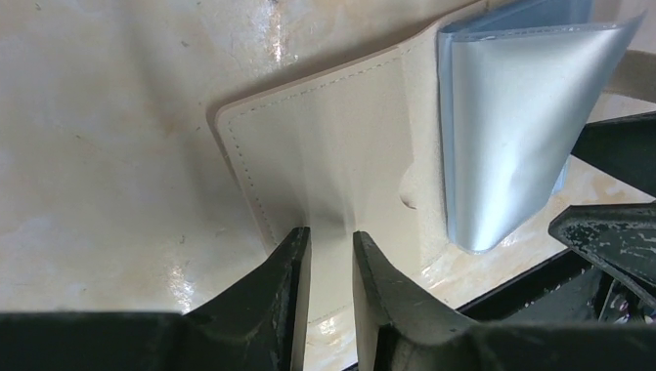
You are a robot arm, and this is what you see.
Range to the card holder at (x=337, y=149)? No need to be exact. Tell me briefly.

Estimated at 14 cm.

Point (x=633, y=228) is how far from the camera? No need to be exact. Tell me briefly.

Approximately 13 cm.

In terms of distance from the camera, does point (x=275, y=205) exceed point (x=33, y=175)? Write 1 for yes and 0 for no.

1

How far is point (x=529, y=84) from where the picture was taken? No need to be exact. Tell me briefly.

About 14 cm.

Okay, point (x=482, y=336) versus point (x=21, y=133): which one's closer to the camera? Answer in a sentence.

Point (x=482, y=336) is the nearer one.

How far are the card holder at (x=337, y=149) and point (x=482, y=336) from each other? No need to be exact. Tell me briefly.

About 11 cm, straight-line.

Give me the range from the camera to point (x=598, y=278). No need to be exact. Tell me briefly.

31 cm from the camera.

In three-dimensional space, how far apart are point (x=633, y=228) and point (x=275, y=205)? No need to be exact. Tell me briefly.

Looks like 11 cm.

